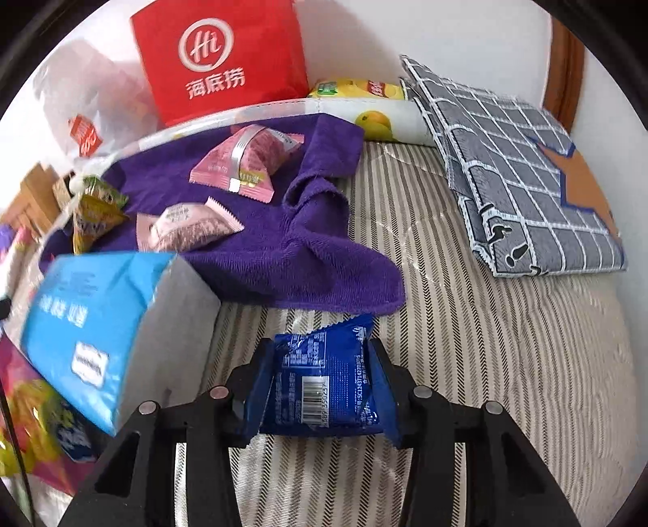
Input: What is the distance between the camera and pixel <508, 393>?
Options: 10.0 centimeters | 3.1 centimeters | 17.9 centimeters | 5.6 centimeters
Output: 10.0 centimeters
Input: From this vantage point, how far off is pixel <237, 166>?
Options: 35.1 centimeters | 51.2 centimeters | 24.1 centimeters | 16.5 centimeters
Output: 16.5 centimeters
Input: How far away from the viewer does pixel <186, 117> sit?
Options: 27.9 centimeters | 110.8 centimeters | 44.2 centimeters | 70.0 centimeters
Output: 27.9 centimeters
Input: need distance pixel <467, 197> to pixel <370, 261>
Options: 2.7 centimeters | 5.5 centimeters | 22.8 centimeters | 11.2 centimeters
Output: 11.2 centimeters
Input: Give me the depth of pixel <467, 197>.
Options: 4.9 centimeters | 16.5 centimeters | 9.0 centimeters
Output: 16.5 centimeters
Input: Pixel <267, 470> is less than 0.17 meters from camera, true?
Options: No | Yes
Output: Yes
